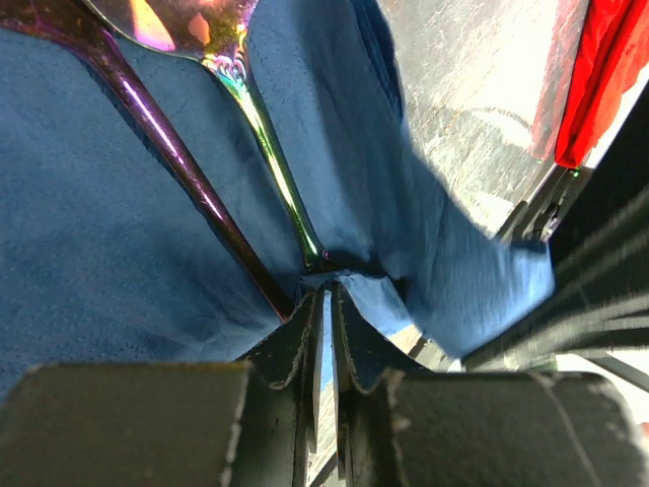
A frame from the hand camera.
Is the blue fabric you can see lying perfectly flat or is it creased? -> Creased
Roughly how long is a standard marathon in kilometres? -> About 42 kilometres
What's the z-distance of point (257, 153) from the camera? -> 4.0 inches
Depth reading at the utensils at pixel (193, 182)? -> 3.6 inches
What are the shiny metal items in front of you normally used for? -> Eating or serving food
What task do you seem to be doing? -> I seem to be gripping and moving a blue cloth with shiny metal utensils lying on it.
